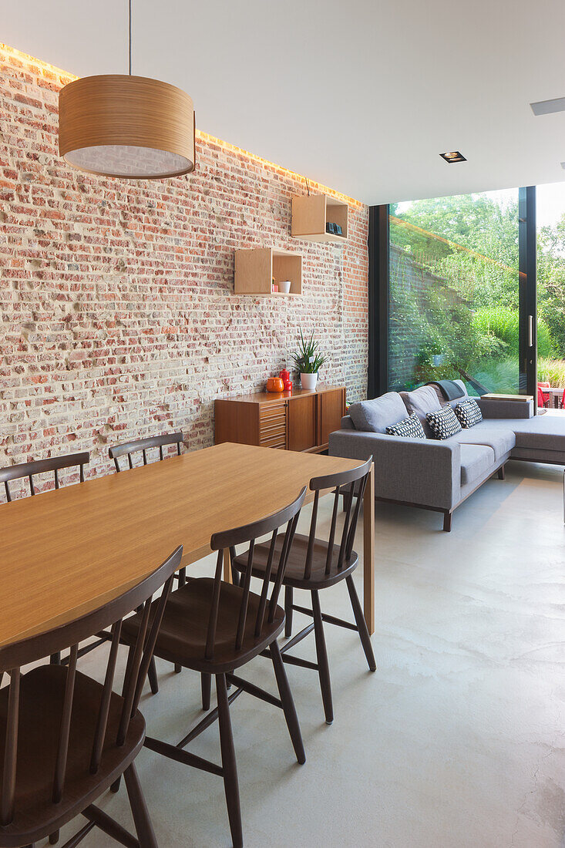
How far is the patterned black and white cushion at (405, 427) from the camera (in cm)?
498.8
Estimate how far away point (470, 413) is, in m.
6.50
